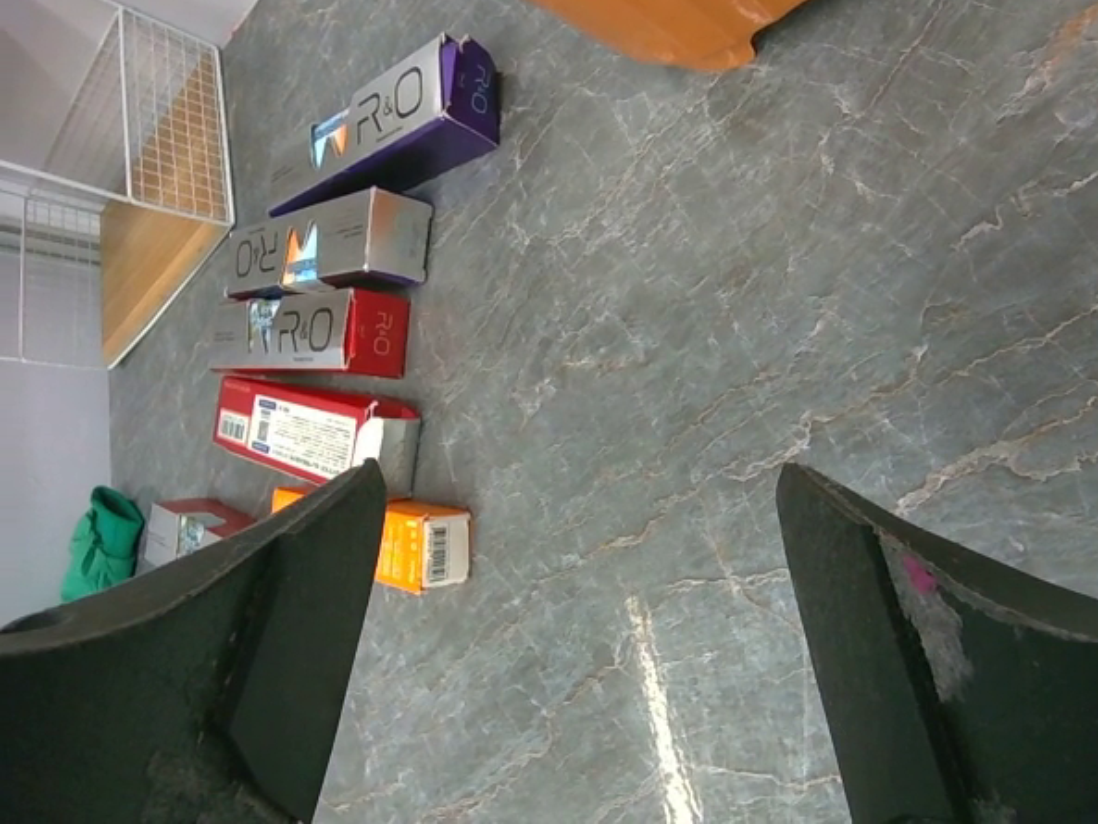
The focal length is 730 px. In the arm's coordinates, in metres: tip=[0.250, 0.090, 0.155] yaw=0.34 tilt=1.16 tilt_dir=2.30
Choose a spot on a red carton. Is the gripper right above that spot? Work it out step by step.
Red carton: pixel (310, 434)
Going straight down, the gripper lands at: (849, 483)
Gap right in the image ≈ -0.302 m
Gap up in the image ≈ 0.031 m
Image right, in the arm's axes = (cos(yaw), sin(yaw)) = (cos(0.34), sin(0.34)) = (0.943, 0.333)
Image up, in the arm's axes = (-sin(yaw), cos(yaw)) = (-0.333, 0.943)
Move = gap right · image right + gap up · image up = -0.302 · (0.943, 0.333) + 0.031 · (-0.333, 0.943) = (-0.295, -0.071) m
Goal = tip + move = (0.250, 0.090) + (-0.295, -0.071) = (-0.045, 0.019) m
Length of the move = √((-0.295)² + (-0.071)²) = 0.303 m
Lined up (within 0.02 m)? 0.303 ≥ 0.02, so no
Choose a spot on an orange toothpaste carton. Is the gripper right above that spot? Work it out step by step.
Orange toothpaste carton: pixel (426, 536)
Going straight down, the gripper lands at: (849, 483)
Gap right in the image ≈ -0.202 m
Gap up in the image ≈ -0.024 m
Image right, in the arm's axes = (cos(yaw), sin(yaw)) = (cos(0.34), sin(0.34)) = (0.943, 0.333)
Image up, in the arm's axes = (-sin(yaw), cos(yaw)) = (-0.333, 0.943)
Move = gap right · image right + gap up · image up = -0.202 · (0.943, 0.333) + (-0.024) · (-0.333, 0.943) = (-0.182, -0.090) m
Goal = tip + move = (0.250, 0.090) + (-0.182, -0.090) = (0.068, 0.000) m
Length of the move = √((-0.182)² + (-0.090)²) = 0.203 m
Lined up (within 0.02 m)? 0.203 ≥ 0.02, so no
